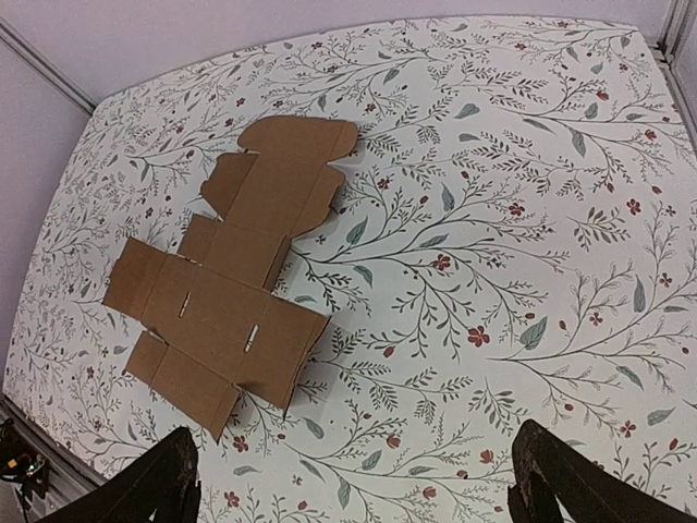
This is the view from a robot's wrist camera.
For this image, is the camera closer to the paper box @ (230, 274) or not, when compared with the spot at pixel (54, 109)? yes
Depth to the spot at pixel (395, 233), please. 35.9cm
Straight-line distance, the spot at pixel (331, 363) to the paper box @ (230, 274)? 15.6cm
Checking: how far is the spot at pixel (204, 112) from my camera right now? 53.0cm
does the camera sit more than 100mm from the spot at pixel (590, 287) yes
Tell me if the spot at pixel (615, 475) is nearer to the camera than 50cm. yes
